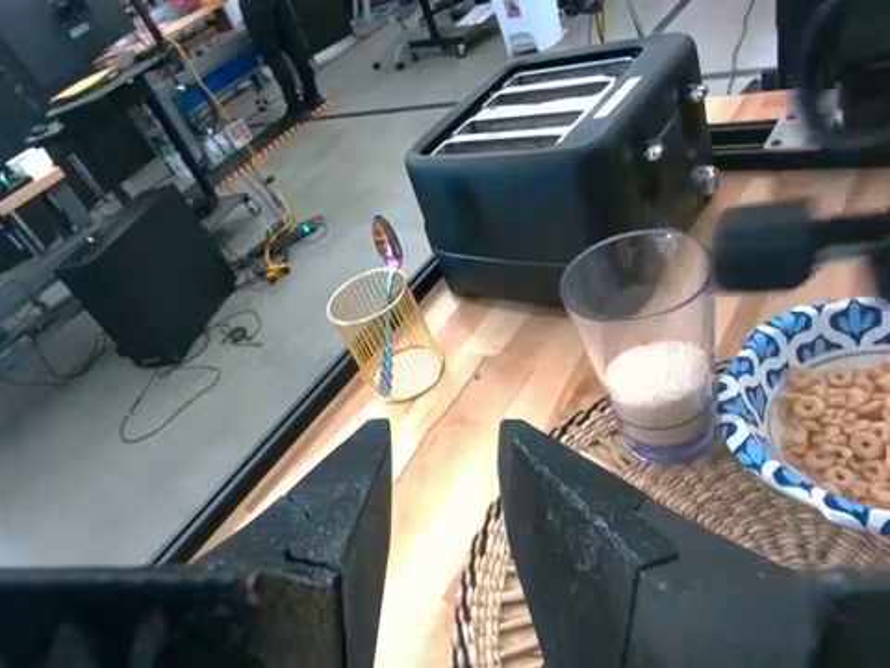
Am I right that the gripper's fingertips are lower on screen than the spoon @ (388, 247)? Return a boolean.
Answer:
True.
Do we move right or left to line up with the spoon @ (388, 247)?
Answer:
Left.
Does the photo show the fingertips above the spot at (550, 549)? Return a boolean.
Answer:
True.
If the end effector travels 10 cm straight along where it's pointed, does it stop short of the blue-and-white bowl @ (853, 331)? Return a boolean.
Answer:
True
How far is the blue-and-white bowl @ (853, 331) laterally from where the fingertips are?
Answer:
Right 29.9 cm.
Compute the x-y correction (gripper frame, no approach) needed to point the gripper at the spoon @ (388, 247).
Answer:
Left 1.4 cm, down 5.2 cm.
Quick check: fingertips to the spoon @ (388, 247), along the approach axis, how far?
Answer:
44.5 cm.
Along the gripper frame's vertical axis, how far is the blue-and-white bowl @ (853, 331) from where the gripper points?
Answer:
Down 7.5 cm.
